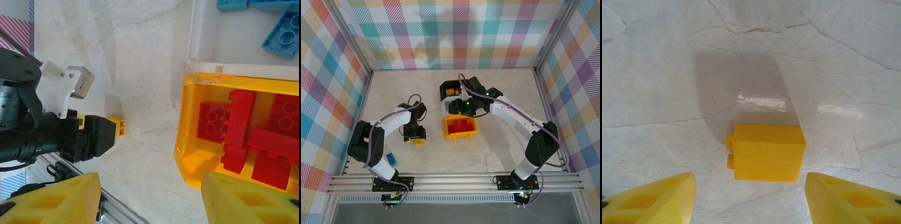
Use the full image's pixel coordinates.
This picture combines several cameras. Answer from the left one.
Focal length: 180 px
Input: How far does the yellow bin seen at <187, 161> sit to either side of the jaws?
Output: Right by 4.7 centimetres.
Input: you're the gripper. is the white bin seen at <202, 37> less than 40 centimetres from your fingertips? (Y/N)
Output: Y.
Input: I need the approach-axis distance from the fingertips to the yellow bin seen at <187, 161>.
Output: Approximately 10.8 centimetres.
